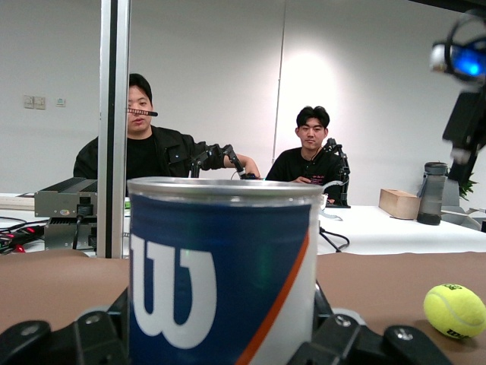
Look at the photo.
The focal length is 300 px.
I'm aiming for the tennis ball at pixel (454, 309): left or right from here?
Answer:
Right.
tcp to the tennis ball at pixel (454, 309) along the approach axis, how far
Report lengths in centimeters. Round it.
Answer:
20 centimeters.
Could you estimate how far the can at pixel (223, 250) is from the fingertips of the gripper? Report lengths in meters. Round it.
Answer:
0.09 meters.
